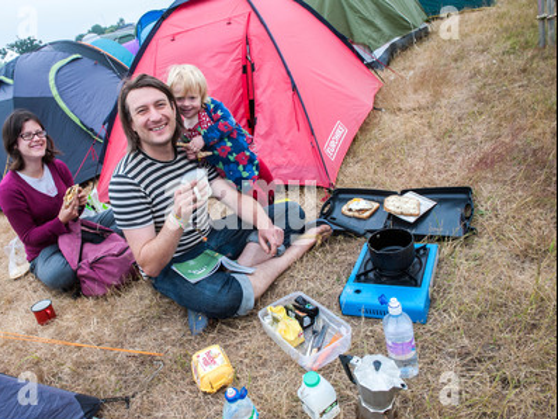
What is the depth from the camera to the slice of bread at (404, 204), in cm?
235.7
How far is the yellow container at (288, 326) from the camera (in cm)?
178.9
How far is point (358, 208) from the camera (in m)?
2.547
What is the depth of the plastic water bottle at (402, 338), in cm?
151.5
